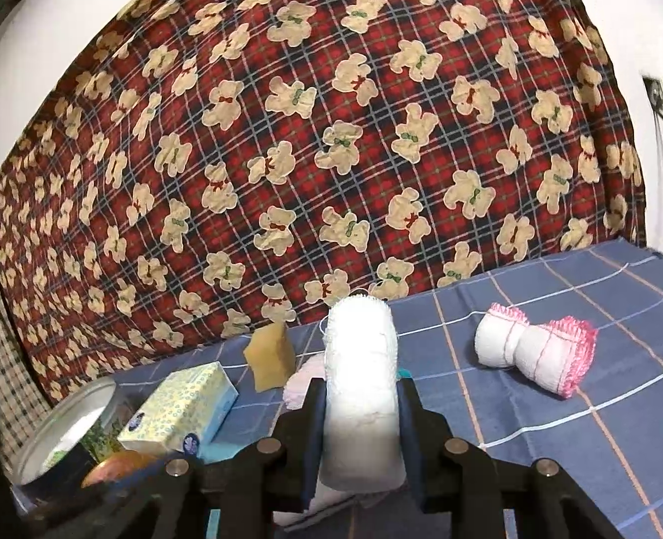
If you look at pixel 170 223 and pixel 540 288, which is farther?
pixel 170 223

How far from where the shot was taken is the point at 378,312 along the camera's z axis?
0.423ft

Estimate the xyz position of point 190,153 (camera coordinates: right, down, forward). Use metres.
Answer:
(-0.216, -0.181, 0.410)

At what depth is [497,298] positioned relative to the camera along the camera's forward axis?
34.6 cm

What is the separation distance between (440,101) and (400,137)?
81 millimetres

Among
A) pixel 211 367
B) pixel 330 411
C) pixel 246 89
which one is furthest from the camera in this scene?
pixel 246 89

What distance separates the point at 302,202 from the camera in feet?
1.409

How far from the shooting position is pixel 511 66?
1.022 ft

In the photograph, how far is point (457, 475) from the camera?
0.060m

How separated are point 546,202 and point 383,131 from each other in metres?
0.265

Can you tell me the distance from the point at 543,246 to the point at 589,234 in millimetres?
99

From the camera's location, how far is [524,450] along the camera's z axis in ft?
0.470

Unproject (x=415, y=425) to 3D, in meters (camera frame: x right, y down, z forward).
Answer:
(0.025, 0.047, 0.082)

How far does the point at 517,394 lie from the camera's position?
19.2 cm

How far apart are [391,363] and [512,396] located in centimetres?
15.3

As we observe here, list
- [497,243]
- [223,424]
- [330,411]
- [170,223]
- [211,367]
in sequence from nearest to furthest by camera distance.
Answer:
[330,411] → [223,424] → [211,367] → [497,243] → [170,223]

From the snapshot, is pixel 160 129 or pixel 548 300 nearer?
pixel 548 300

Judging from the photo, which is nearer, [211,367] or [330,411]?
[330,411]

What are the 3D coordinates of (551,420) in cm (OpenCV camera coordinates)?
(15.4, 10.2, 15.4)

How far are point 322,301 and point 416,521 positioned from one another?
37.3 centimetres

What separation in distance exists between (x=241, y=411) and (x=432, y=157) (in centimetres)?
40.6

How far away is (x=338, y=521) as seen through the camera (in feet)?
0.482

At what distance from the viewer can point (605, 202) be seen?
34.7cm
